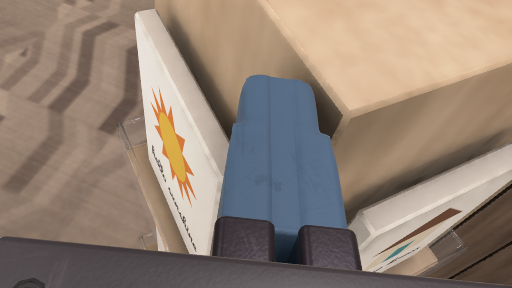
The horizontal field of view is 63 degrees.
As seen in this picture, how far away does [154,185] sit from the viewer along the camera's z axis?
1.029ft

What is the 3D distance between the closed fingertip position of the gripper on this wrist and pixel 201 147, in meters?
0.050

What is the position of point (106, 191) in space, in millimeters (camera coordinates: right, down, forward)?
(-598, 190, 1663)

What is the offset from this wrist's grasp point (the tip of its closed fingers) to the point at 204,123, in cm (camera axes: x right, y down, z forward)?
(-2.6, -0.3, 4.8)

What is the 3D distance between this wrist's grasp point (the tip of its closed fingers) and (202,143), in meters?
0.050

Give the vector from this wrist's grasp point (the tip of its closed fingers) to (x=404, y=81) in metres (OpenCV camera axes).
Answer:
(0.039, -0.012, -0.012)

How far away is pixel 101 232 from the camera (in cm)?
156.5

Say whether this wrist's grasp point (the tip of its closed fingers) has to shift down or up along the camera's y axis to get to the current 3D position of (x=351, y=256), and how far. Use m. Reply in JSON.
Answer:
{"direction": "down", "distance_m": 0.027}

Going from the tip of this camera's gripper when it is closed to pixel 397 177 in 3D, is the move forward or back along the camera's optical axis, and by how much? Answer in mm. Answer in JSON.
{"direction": "forward", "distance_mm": 52}

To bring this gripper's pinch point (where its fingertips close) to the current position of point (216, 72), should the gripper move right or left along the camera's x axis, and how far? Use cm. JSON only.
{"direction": "left", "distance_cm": 2.2}

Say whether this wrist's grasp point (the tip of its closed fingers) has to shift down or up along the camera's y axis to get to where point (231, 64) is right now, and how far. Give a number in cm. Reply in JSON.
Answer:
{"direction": "up", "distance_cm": 2.6}

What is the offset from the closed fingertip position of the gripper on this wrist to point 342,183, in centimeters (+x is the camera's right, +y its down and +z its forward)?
(2.8, 2.0, 2.1)

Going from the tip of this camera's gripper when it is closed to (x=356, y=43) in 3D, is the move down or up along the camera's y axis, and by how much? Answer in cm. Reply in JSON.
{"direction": "up", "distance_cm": 2.4}

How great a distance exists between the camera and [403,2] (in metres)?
0.142

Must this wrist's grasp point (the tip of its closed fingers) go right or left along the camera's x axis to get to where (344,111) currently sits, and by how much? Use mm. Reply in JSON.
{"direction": "right", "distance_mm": 20}

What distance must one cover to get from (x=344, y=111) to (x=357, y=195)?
0.246 ft

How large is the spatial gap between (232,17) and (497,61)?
3.56 inches

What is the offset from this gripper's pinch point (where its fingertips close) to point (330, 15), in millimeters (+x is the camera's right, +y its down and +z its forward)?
(20, -35, 1)

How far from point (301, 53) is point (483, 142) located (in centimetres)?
13.6

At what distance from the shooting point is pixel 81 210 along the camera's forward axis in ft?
5.255
